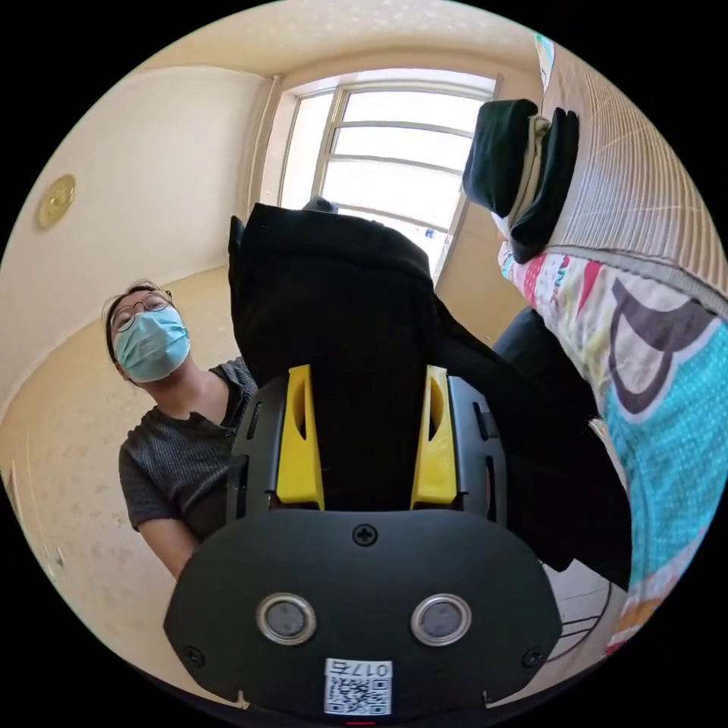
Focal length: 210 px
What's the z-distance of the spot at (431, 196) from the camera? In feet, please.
approximately 5 feet
